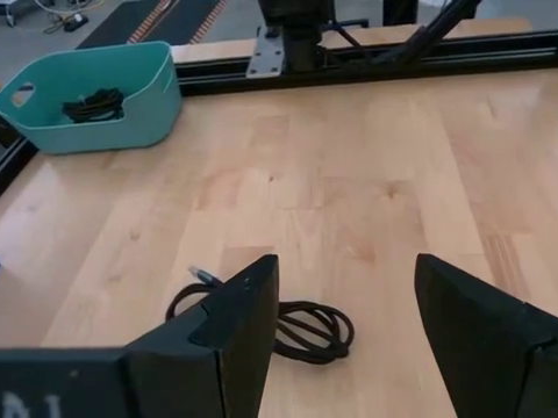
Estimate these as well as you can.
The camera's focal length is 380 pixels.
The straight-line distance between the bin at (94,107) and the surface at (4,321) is 292 millimeters.
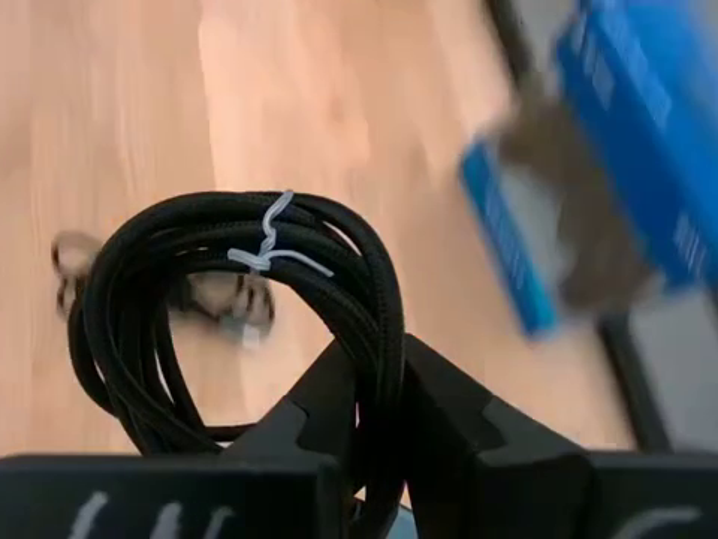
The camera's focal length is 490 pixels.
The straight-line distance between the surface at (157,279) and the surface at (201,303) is 259 millimeters.
